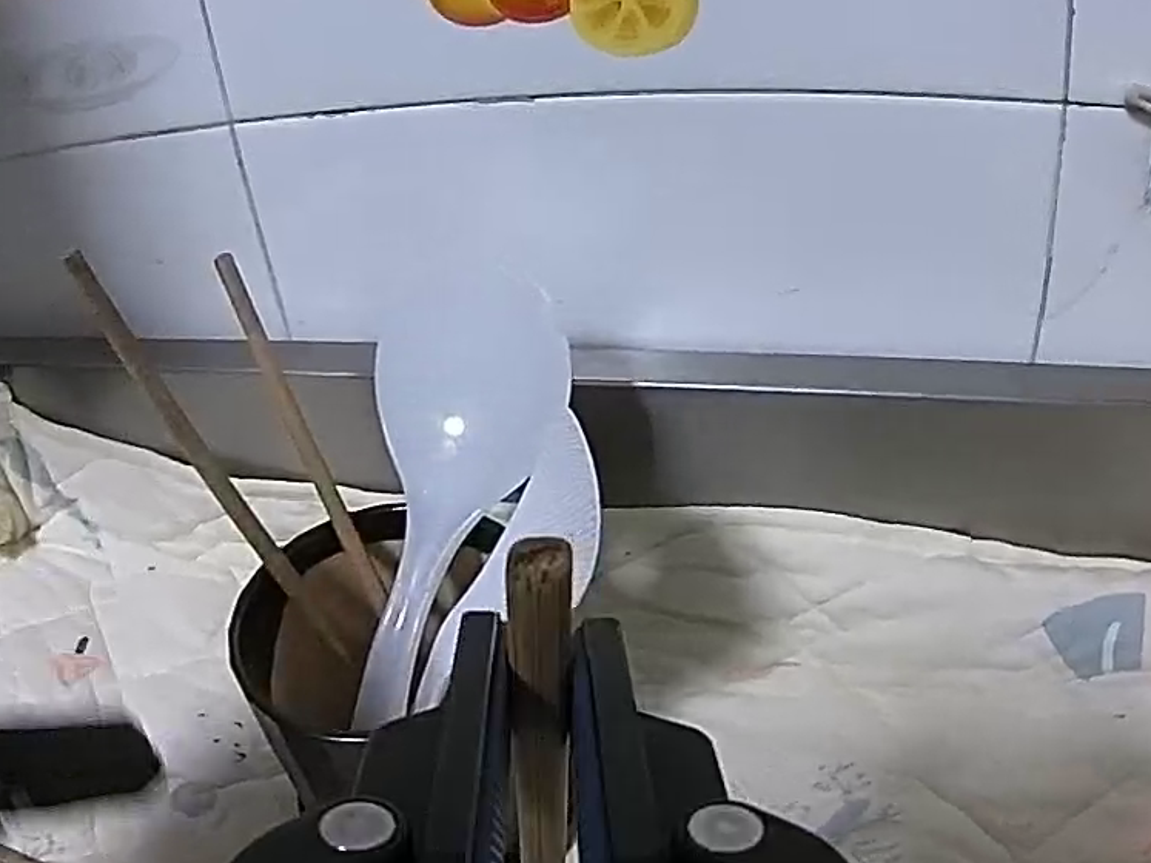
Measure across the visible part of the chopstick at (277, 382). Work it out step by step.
Actual span ≈ 14.1 cm
Endpoints: (218, 256), (382, 608)
Span in pixels = √((382 − 218)² + (608 − 256)²) = 388 px
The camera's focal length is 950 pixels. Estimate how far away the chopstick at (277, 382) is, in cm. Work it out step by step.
Distance = focal length × actual span ÷ span in pixels = 950 × 14.1 ÷ 388 = 34.5 cm
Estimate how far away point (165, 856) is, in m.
0.331
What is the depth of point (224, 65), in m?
0.363
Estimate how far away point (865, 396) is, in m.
0.346
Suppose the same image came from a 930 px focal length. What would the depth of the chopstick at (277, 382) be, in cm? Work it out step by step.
Distance = focal length × actual span ÷ span in pixels = 930 × 14.1 ÷ 388 = 33.8 cm
